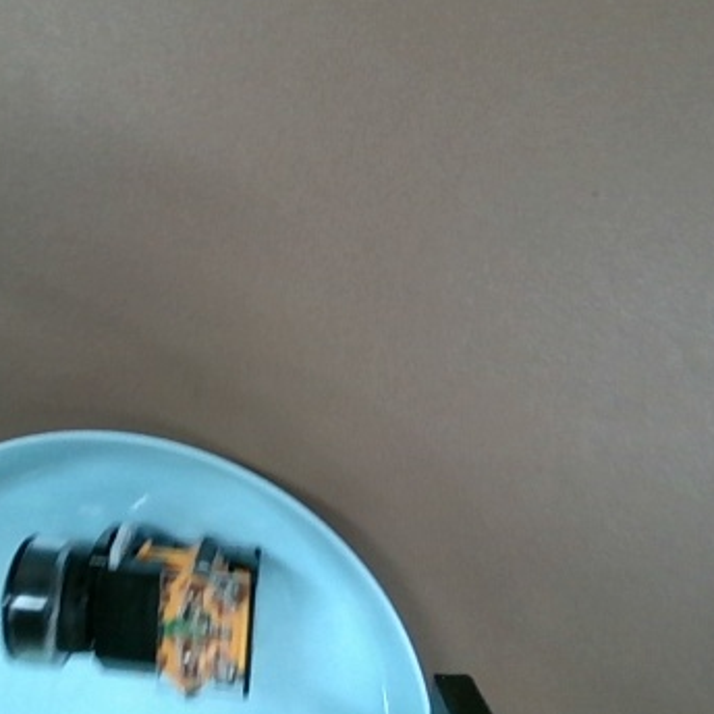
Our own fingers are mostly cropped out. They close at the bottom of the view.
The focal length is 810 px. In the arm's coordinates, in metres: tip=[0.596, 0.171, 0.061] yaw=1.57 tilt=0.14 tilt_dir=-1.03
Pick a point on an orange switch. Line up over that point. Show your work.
Orange switch: at (138, 611)
Spot straight below the gripper: (233, 592)
Error right in the picture ≈ -0.025 m
Error up in the picture ≈ -0.005 m
Picture right, in the arm's axes = (cos(yaw), sin(yaw)) = (cos(1.57), sin(1.57)) = (0.001, 1.000)
Picture up, in the arm's axes = (-sin(yaw), cos(yaw)) = (-1.000, 0.001)
Move = error right × picture right + error up × picture up = -0.025 × (0.001, 1.000) + (-0.005) × (-1.000, 0.001) = (0.005, -0.025) m
Goal = tip + move = (0.596, 0.171) + (0.005, -0.025) = (0.601, 0.146) m
Distance to move = √(0.005² + (-0.025)²) = 0.025 m
Lined up before moving (within 0.02 m)? 0.025 ≥ 0.02, so no
